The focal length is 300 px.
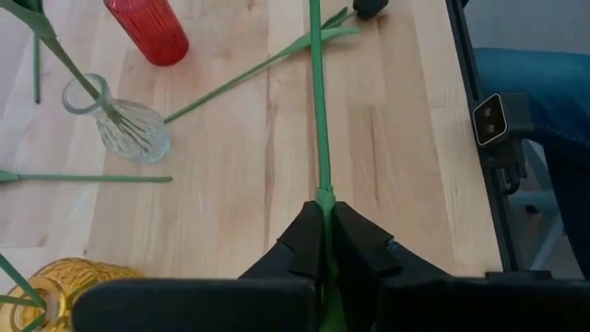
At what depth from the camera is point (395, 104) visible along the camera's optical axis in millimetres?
348

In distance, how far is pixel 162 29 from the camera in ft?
1.106

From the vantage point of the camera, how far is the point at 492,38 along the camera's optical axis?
1.293 meters

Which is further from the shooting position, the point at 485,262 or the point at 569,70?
the point at 569,70

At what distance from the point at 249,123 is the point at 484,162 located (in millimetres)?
263

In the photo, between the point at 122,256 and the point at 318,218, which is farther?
the point at 122,256

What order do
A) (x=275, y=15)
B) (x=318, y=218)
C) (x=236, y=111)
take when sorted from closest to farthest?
(x=318, y=218)
(x=236, y=111)
(x=275, y=15)

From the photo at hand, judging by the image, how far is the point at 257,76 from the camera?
36.9 centimetres

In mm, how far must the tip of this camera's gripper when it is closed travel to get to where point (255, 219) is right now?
214

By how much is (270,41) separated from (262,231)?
9.42 inches

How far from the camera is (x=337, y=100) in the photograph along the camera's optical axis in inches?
13.91

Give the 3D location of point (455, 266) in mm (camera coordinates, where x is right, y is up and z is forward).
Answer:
(154, -95, 289)

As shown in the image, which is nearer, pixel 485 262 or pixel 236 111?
pixel 485 262

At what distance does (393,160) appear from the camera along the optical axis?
0.326 meters

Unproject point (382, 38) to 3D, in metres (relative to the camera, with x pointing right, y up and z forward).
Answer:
(0.107, 0.166, 0.377)

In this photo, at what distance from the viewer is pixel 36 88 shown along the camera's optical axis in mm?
380

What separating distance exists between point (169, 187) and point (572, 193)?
0.854 metres

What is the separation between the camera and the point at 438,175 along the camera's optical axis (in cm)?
31.8

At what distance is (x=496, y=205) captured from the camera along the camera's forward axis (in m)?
0.304

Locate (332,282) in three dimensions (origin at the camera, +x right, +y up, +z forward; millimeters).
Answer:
(11, -36, 94)

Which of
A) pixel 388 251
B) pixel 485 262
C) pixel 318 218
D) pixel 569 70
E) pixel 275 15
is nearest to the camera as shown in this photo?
pixel 388 251

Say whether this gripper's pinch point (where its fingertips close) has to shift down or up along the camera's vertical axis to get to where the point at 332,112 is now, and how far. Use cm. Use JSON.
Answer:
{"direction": "up", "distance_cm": 8.4}

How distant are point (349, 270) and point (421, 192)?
0.861 ft

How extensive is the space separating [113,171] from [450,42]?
43.3 centimetres

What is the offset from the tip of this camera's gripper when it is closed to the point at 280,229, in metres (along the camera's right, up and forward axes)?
(-0.027, -0.043, 0.200)

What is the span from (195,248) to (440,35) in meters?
0.385

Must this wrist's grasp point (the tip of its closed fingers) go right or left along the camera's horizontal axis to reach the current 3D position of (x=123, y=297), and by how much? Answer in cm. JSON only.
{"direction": "left", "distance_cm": 3.0}
